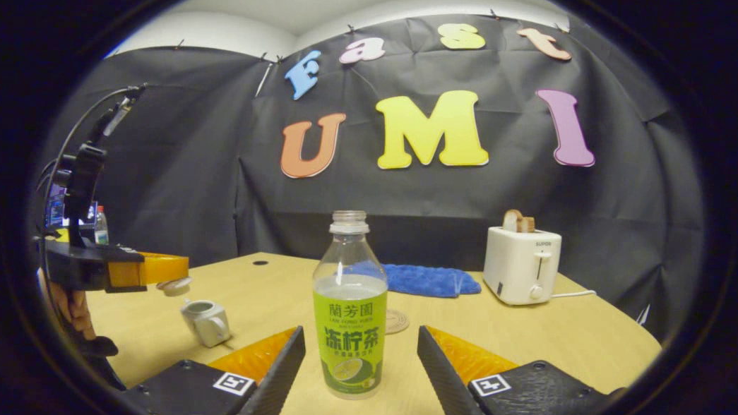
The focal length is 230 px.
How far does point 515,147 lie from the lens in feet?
1.743

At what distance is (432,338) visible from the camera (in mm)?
112

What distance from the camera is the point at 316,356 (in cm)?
22.3

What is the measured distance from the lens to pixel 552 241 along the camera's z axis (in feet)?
1.023

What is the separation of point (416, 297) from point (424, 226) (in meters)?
0.270

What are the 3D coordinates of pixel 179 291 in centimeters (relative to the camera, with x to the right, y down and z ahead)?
(-21.7, 10.1, 17.2)

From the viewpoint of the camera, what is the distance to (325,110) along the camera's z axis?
0.891 m

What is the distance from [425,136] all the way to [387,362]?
2.233ft

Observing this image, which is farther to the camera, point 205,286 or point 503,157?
point 503,157

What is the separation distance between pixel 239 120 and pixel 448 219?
4.151 ft

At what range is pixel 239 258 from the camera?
0.774 metres

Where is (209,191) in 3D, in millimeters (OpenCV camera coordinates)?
(-794, -114, 928)

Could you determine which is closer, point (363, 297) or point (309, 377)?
point (363, 297)

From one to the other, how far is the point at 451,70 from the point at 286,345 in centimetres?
94.6

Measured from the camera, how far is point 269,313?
13.53 inches

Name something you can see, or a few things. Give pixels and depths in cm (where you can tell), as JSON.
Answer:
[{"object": "water bottle", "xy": [350, 309]}, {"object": "table", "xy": [547, 338]}, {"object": "open teapot", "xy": [207, 322], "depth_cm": 20.7}, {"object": "small teapot lid", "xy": [174, 286]}]

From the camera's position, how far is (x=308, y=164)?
0.869 meters

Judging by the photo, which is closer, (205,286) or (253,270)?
(205,286)
